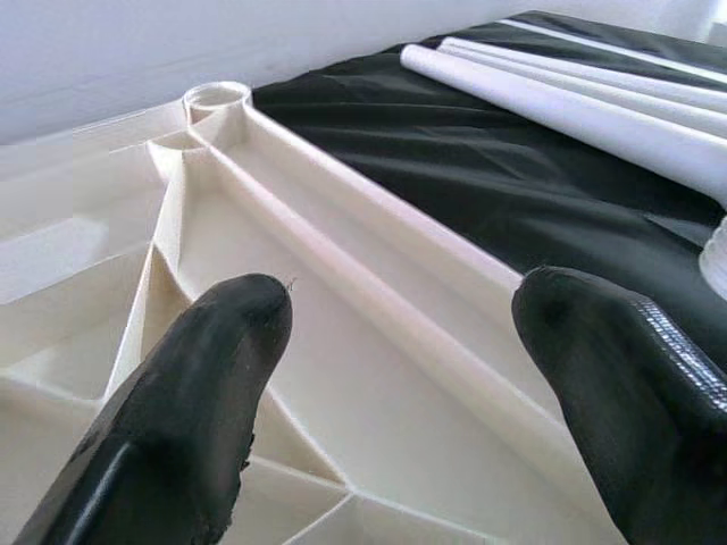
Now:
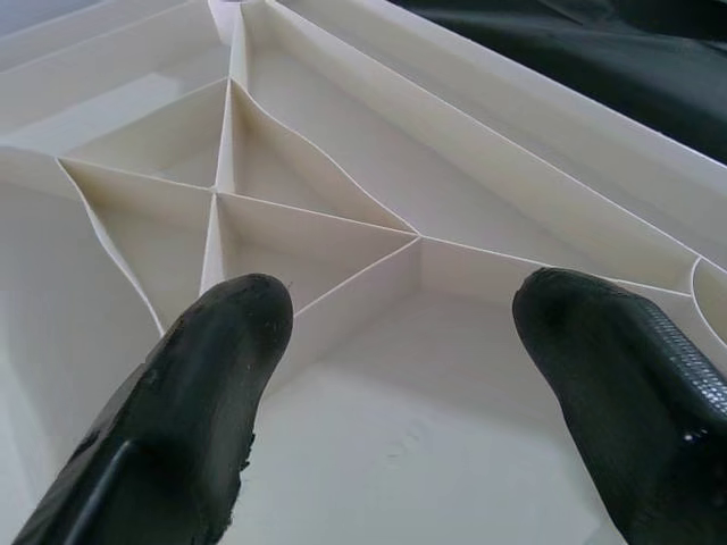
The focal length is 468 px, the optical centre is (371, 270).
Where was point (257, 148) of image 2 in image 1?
hidden
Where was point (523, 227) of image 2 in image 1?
[500, 440]
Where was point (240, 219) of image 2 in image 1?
hidden
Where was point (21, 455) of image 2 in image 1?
out of view
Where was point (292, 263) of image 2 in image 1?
hidden
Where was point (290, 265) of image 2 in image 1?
hidden
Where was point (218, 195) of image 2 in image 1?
hidden
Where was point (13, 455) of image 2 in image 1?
out of view
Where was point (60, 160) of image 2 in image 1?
out of view
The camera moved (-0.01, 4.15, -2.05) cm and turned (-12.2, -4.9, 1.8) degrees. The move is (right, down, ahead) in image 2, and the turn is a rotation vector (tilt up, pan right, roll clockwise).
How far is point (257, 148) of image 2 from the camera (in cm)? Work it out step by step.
In image 1: hidden, so can't triangulate
Depth ≈ 24.4 cm
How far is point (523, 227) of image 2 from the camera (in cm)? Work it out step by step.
In image 1: (500, 440)
Lens distortion: small
Corrected for the turn = (500, 440) rotated by (12.2, 4.9, -1.8) degrees = (540, 332)
Parallax in y = 332 - 227 = 105 px
Pixels from centre = 332 - 270 = 62 px
Depth = (focal length × move down - pixels from centre × move ahead) / parallax = (468 × 4.15 - 62 × (-2.05)) / 105 = (1942.2 - (-127.1)) / 105 = 2069.3 / 105 = 19.7 cm
